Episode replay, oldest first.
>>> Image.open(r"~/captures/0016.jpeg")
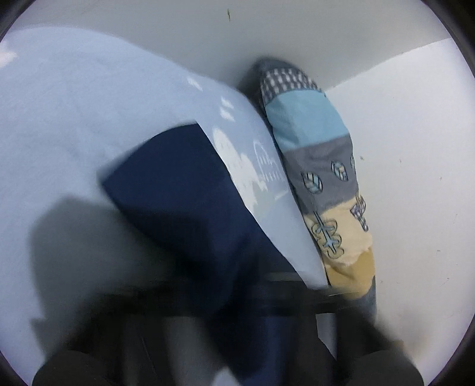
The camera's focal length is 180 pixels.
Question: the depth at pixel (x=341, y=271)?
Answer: 13.6 inches

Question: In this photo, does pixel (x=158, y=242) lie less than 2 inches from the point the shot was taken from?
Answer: no

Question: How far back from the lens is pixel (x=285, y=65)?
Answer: 12.7 inches

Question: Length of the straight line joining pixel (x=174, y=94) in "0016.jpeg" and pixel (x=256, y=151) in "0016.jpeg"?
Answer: 5.6 inches

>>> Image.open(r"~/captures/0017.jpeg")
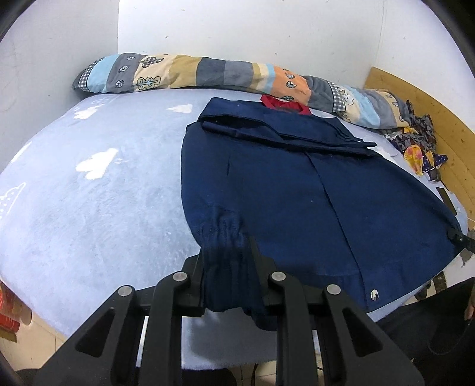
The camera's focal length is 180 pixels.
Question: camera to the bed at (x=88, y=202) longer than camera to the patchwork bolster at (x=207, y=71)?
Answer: no

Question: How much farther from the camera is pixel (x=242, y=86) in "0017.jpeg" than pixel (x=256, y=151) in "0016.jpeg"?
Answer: 15.2 inches

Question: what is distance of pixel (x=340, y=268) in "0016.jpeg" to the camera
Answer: 13.6 inches

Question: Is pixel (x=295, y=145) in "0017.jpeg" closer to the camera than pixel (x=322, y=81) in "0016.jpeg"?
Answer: yes

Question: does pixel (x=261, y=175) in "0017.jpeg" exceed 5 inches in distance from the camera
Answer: yes

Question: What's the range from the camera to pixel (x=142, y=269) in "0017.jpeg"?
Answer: 6.2 inches

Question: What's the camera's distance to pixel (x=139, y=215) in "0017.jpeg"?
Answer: 8.0 inches

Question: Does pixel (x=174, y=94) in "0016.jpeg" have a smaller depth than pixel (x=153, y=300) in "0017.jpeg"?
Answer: no

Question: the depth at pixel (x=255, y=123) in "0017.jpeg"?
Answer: 13.1 inches

